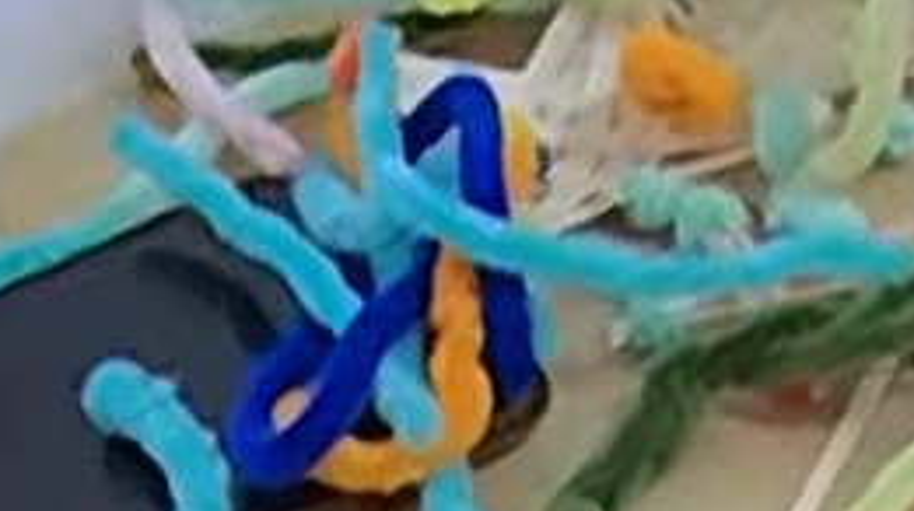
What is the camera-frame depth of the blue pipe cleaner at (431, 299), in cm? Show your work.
Opposite edges: (493, 89), (248, 493)
Actual span across the view ≈ 7.1 cm
Span in the image = √((493 - 248)² + (493 - 89)²) = 472 px
Focal length ≈ 2500 px
Distance = focal length × actual span / span in the image = 2500 × 7.1 / 472 = 37.6 cm
